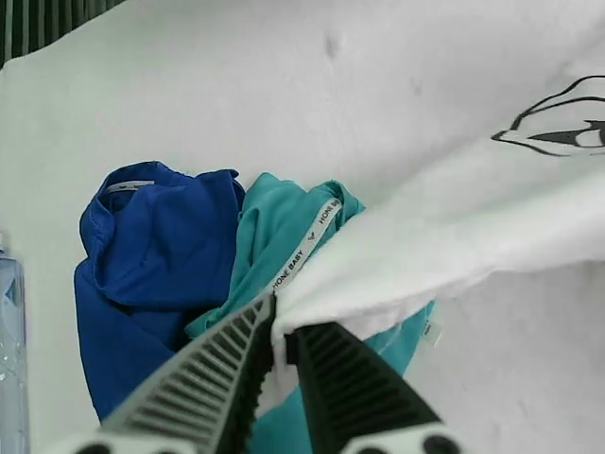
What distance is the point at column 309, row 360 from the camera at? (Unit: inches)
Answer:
4.2 in
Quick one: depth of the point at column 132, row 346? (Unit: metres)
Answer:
0.292 m
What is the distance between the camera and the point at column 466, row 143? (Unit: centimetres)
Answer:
28.4 cm
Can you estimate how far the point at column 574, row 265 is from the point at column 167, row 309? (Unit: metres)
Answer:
0.259 m
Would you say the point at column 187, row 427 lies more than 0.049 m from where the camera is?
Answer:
yes
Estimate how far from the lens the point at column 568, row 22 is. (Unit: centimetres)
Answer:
27.2 cm
